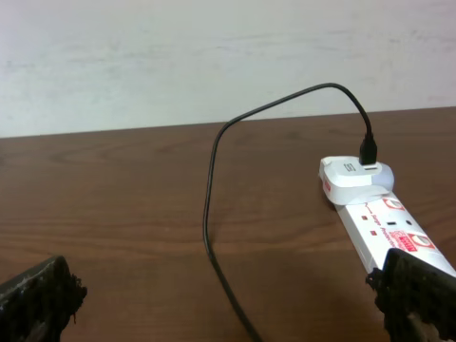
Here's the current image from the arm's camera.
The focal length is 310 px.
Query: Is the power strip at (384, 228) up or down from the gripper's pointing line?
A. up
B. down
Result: B
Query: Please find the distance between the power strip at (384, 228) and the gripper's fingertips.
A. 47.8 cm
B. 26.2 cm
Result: B
